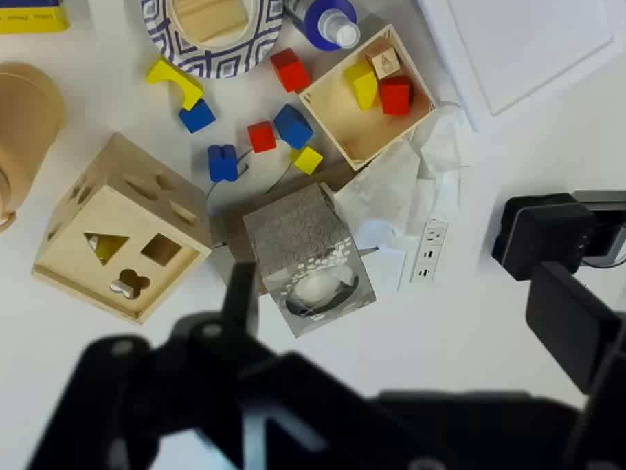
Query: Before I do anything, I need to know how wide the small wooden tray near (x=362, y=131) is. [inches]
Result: Roughly 5.5 in
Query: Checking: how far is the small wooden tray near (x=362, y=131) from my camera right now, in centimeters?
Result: Roughly 69.0 cm
